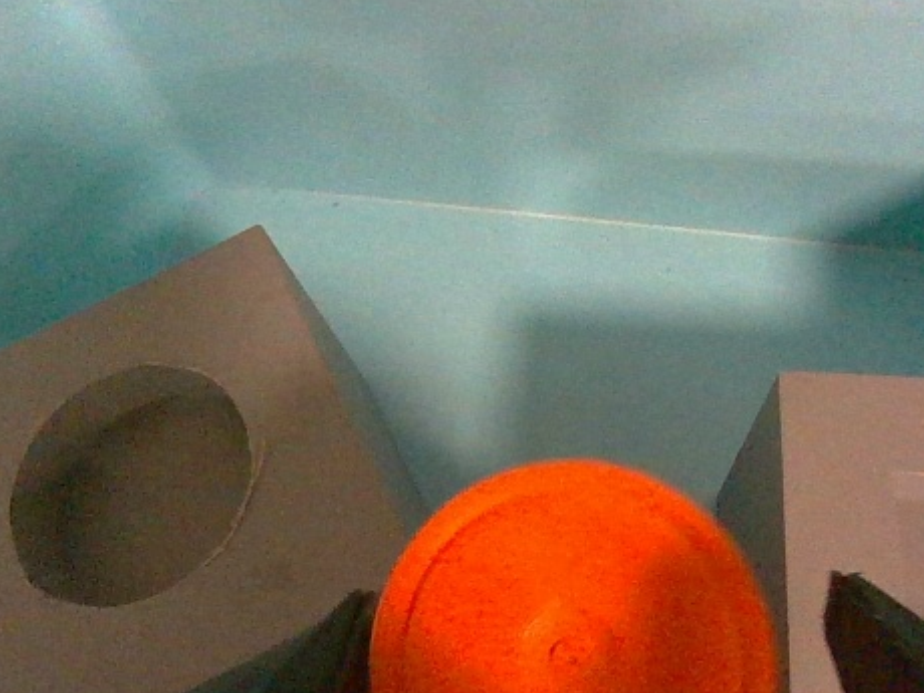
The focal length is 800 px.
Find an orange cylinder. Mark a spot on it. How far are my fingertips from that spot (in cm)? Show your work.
Where the fingertips would meet: at (566, 601), depth ≈ 10.0 cm
Orange cylinder: at (575, 667), depth ≈ 9.1 cm
Ahead = object depth − fingertip depth = 9.1 − 10.0 = -0.9 cm
Right of the fingertips ≈ 0.0 cm
Down from the fingertips ≈ 0.6 cm
Total distance = √(ahead² + right² + down²) = √((-0.9)² + 0.0² + 0.6²) = 1.1 cm
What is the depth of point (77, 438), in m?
0.173
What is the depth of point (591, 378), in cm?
25.1
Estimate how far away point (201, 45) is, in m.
0.237
